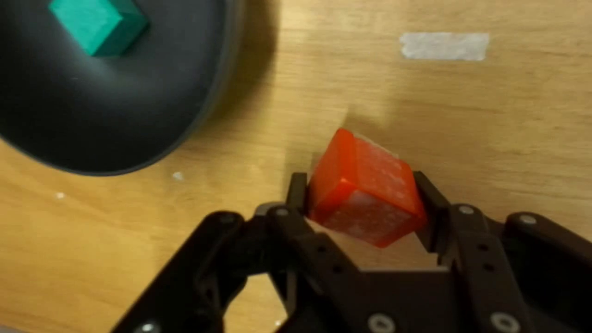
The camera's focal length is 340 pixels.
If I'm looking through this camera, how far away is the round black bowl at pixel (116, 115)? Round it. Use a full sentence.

The round black bowl at pixel (116, 115) sits 21 centimetres from the camera.

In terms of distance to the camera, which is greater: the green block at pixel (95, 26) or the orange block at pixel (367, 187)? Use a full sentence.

Comparing the green block at pixel (95, 26) with the orange block at pixel (367, 187), the object at greater depth is the green block.

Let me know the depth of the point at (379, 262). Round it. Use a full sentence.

In camera coordinates, the point at (379, 262) has a depth of 22 centimetres.

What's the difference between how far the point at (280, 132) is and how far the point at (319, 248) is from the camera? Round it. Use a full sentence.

Relative to the camera, the point at (280, 132) is deeper than the point at (319, 248) by 11 centimetres.

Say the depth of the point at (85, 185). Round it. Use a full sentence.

The z-distance from the camera to the point at (85, 185) is 26 centimetres.

